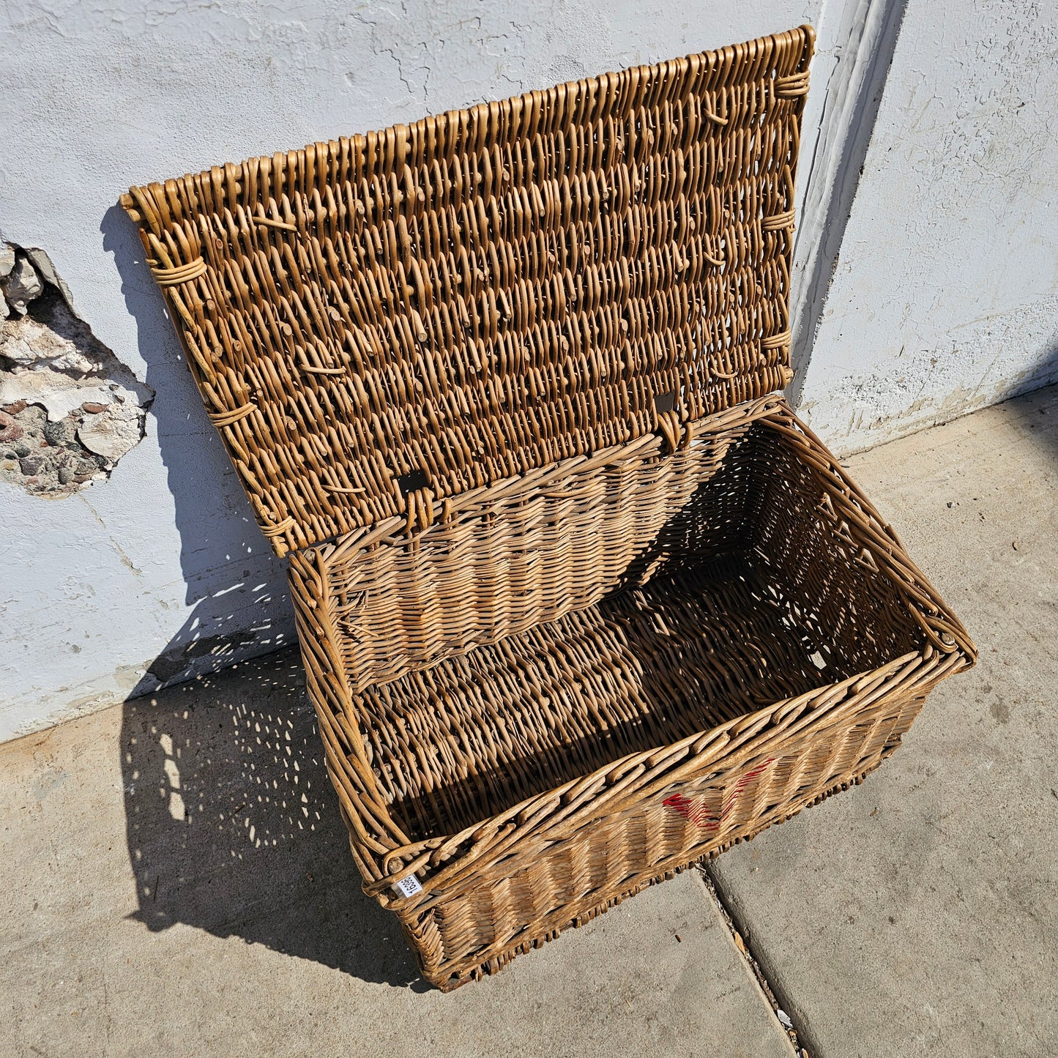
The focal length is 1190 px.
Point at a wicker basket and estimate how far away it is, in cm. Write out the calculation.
Position in the image: (553, 487)
Edges: (456, 116), (649, 879)
Span in pixels = √((649 − 456)² + (879 − 116)²) = 787 px
True span ≈ 85.1 cm
Distance = focal length × true span / span in pixels = 1190 × 85.1 / 787 = 128.7 cm
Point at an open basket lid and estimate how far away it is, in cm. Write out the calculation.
Position in the image: (487, 285)
Edges: (196, 381), (788, 185)
Span in pixels = √((788 − 196)² + (381 − 185)²) = 624 px
True span ≈ 64.3 cm
Distance = focal length × true span / span in pixels = 1190 × 64.3 / 624 = 122.6 cm
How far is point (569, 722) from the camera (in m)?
1.408
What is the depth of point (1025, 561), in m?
1.701
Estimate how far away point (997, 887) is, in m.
1.383
